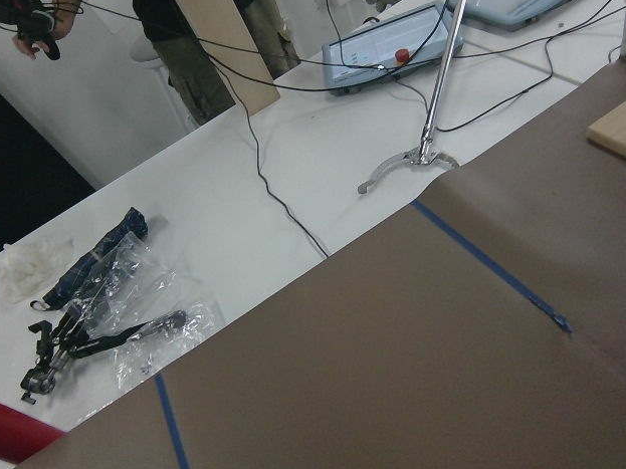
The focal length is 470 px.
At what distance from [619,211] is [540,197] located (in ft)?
0.265

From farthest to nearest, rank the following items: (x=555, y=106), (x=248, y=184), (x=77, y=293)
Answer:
1. (x=248, y=184)
2. (x=77, y=293)
3. (x=555, y=106)

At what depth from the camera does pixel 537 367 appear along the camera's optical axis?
1.417 feet

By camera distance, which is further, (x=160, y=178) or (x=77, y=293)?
(x=160, y=178)

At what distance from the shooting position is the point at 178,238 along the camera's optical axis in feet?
2.979

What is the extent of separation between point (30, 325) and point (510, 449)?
2.708 feet

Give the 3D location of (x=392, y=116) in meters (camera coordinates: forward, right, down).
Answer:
(0.911, 0.154, -0.229)

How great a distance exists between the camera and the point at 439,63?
968 millimetres

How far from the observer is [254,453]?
1.557 ft

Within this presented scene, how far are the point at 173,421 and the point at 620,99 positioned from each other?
67.2 centimetres

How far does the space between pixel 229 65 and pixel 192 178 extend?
0.838 ft

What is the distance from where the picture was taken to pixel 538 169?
574 mm

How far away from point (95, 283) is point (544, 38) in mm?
949

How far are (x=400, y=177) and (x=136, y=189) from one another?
2.042 ft

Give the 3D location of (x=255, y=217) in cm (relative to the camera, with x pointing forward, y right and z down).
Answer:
(86.7, -10.6, -3.2)

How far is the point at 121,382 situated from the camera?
72.3cm

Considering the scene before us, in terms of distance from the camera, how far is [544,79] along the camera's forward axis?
32.76 inches

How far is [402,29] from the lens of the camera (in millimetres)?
1051

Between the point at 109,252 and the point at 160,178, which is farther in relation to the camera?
the point at 160,178

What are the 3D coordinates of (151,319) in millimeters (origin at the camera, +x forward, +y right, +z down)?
(765, -265, 140)

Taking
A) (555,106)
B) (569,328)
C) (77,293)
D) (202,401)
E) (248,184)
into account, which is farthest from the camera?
(248,184)

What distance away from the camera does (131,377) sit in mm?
719

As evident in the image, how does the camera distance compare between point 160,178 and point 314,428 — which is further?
point 160,178
